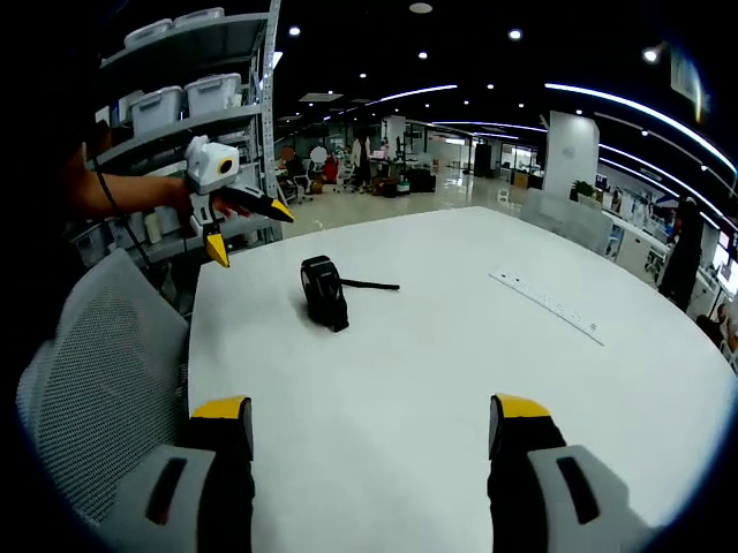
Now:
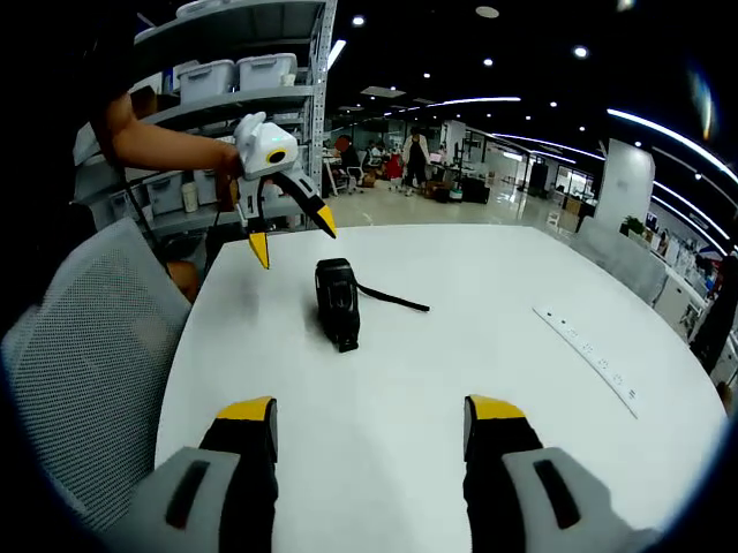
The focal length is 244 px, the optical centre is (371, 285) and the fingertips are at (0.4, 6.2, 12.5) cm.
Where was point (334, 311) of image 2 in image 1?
[324, 299]
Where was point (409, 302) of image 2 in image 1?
[382, 284]
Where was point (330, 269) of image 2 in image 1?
[315, 264]
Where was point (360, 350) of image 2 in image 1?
[351, 328]
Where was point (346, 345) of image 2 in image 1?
[339, 325]
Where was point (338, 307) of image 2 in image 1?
[328, 293]
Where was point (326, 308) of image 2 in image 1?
[317, 297]
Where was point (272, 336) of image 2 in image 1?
[272, 332]
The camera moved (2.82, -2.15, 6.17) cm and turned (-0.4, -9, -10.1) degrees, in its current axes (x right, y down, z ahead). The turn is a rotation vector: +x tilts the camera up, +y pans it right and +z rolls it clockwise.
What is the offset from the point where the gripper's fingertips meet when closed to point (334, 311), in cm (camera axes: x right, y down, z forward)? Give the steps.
Same point in image 1: (324, 299)
Lens distortion: small
Corrected for the turn = (324, 299) rotated by (0.4, 9, 10.1) degrees = (361, 292)
Shift in x = 361 − 334 = 27 px
Pixels from centre = 361 − 371 = -10 px
Depth = (focal length × move right − pixels from centre × move ahead) / shift = (244 × 2.82 − (-10) × 6.17) / 27 = (688.08 − (-61.7)) / 27 = 749.78 / 27 = 27.8 cm
Right of the camera = (x − centre x) × depth / focal length = (334 − 371) × 27.8 / 244 = -4.2 cm
Down from the camera = (y − centre y) × depth / focal length = (311 − 285) × 27.8 / 244 = 3.0 cm
Offset = (right, down, depth) − fingertips = (-4.2, 3.0, 27.8) − (0.4, 6.2, 12.5) = (-4.6, -3.2, 15.3) cm
Between the fingers? no
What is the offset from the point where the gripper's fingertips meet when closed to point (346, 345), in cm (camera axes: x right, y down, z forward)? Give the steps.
Same point in image 1: (339, 325)
Lens distortion: small
Corrected for the turn = (339, 325) rotated by (0.4, 9, 10.1) degrees = (371, 320)
Shift in x = 371 − 346 = 25 px
Pixels from centre = 371 − 371 = 0 px
Depth = (focal length × move right − pixels from centre × move ahead) / shift = (244 × 2.82 − 0 × 6.17) / 25 = (688.08 − 0) / 25 = 688.08 / 25 = 27.5 cm
Right of the camera ≈ -3.0 cm
Down from the camera ≈ 6.9 cm
Offset = (right, down, depth) − fingertips = (-3.0, 6.9, 27.5) − (0.4, 6.2, 12.5) = (-3.4, 0.7, 15.0) cm
Between the fingers? no
